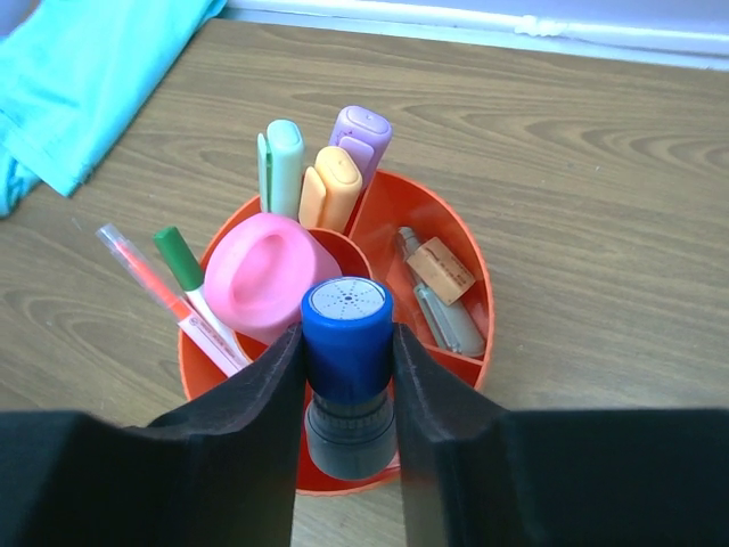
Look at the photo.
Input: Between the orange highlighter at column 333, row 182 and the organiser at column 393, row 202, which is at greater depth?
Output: the organiser
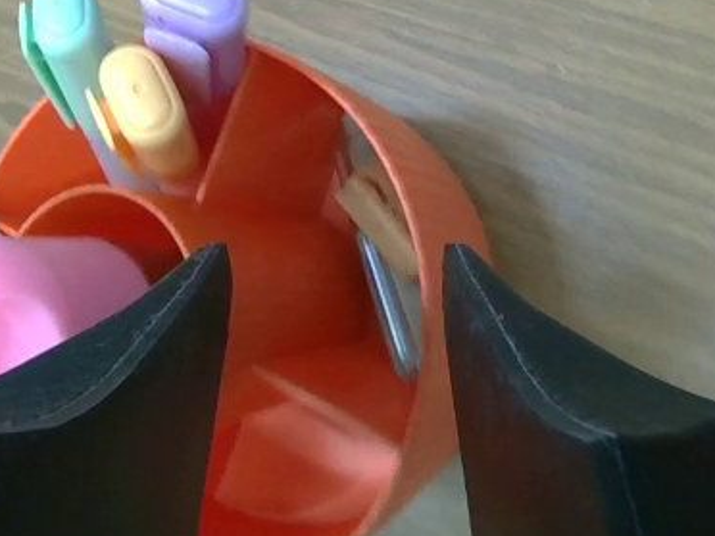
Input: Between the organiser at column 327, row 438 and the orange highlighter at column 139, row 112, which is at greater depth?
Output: the organiser
